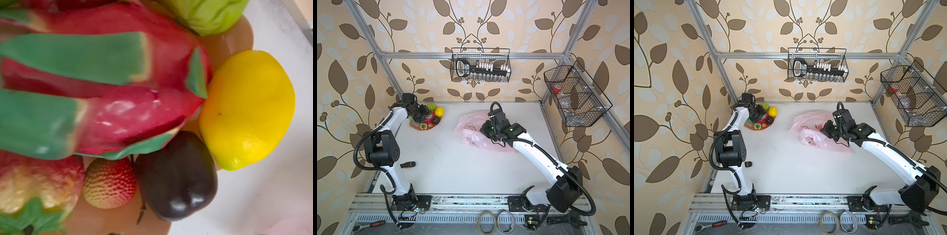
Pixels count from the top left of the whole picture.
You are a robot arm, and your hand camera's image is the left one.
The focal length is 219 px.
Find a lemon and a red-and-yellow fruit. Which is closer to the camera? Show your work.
Lemon: at (248, 111), depth ≈ 14.1 cm
Red-and-yellow fruit: at (29, 182), depth ≈ 11.5 cm
Depths: 11.5 < 14.1
Closer: red-and-yellow fruit
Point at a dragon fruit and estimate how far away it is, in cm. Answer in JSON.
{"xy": [114, 90], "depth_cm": 10.3}
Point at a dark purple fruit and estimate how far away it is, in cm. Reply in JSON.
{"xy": [177, 179], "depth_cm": 14.2}
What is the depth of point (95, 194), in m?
0.151
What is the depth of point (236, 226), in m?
0.312
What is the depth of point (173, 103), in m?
0.124
